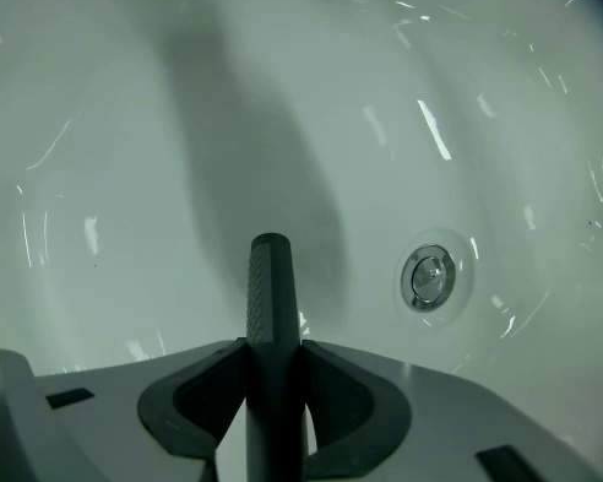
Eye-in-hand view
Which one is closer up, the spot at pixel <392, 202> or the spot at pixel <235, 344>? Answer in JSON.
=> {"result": "spot at pixel <235, 344>"}
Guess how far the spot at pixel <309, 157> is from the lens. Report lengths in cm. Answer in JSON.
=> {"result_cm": 14.5}
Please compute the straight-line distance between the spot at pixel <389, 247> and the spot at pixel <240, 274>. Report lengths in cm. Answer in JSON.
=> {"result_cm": 13.0}
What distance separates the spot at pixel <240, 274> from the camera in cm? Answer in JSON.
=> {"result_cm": 14.5}
